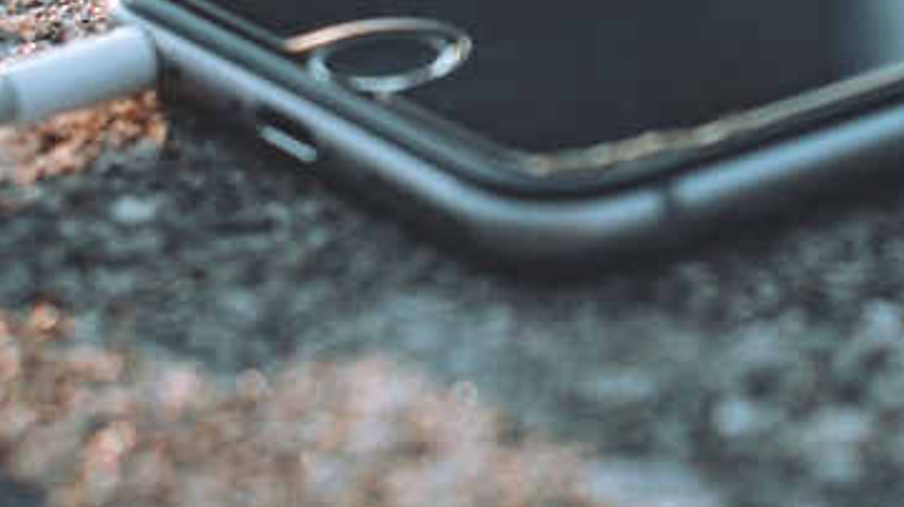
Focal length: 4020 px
The z-distance from the camera to the phone home button at (385, 51) is twenty-seven centimetres.
The z-distance from the camera to the surface at (581, 254) is twenty-five centimetres.
The z-distance from the camera to the surface at (523, 41) is twenty-seven centimetres.
The z-distance from the camera to the surface at (169, 269) is twenty-six centimetres.
The z-distance from the camera to the surface at (342, 71) is twenty-seven centimetres.
